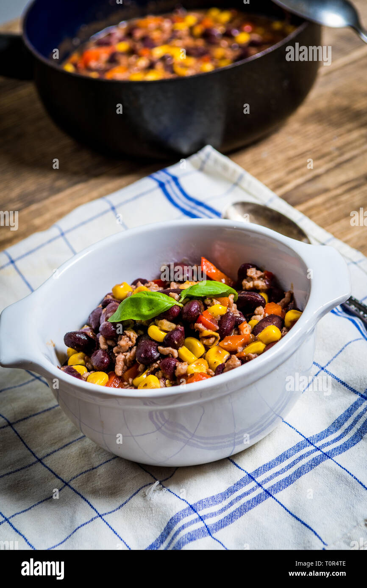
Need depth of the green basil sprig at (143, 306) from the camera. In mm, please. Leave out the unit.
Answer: 428
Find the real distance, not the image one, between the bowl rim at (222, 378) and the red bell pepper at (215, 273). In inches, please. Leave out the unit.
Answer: 4.7
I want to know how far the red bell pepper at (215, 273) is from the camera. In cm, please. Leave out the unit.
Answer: 48.9
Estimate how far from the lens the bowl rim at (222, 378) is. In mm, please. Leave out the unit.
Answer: 382
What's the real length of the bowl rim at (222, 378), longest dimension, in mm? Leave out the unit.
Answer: 132
